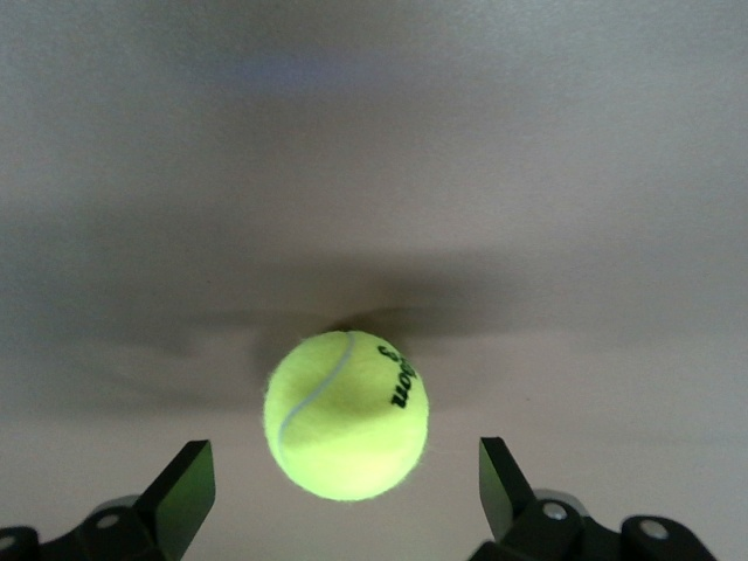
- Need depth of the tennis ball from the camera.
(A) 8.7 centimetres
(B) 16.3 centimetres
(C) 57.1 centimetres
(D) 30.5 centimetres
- B
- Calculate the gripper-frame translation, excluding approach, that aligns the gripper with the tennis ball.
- 0.0 centimetres to the left, 1.6 centimetres up
